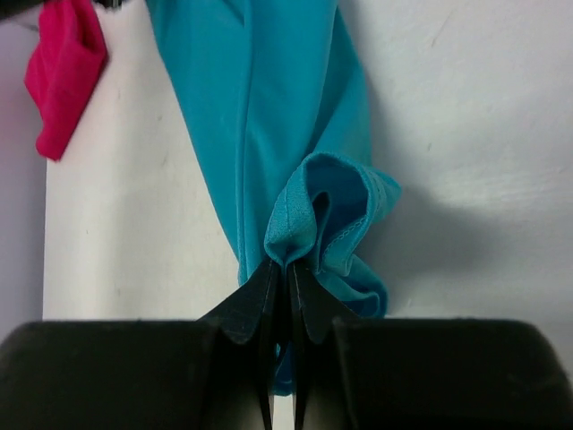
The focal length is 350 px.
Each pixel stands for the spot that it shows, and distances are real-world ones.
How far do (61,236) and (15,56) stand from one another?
396 millimetres

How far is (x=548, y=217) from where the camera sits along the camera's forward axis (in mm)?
177

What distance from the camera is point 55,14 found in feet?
1.863

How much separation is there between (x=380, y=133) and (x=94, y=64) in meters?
0.473

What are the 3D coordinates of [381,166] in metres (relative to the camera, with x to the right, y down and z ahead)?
(0.066, -0.032, 0.235)

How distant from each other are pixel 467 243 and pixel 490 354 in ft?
0.622

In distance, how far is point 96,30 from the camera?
1.763 ft

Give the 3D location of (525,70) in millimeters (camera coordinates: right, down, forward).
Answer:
(130, -77, 187)

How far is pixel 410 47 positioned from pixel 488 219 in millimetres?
120

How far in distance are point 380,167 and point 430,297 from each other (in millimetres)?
88

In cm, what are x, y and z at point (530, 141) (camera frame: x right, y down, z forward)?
(13.0, -3.9, 18.4)

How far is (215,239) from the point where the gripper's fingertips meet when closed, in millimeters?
199

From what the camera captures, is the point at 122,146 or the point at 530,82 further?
the point at 122,146

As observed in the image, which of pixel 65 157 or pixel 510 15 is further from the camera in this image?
pixel 65 157

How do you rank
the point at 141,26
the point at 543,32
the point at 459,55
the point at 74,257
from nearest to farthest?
the point at 543,32 → the point at 459,55 → the point at 141,26 → the point at 74,257

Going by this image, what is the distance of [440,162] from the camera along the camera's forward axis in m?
0.212

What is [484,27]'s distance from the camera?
7.89 inches

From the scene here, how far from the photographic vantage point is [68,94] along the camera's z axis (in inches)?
21.31

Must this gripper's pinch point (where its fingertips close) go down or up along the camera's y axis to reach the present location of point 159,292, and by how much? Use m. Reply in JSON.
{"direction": "down", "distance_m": 0.067}

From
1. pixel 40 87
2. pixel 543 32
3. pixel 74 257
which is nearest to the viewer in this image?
pixel 543 32

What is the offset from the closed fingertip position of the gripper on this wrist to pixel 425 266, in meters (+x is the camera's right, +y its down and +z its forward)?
(0.089, 0.012, 0.064)

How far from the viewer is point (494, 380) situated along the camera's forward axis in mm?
29

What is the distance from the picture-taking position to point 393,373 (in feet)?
0.099

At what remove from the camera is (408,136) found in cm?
22.5

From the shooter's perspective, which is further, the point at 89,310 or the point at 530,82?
the point at 89,310

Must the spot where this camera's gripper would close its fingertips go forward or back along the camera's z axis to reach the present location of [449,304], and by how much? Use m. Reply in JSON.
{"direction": "forward", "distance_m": 0.054}
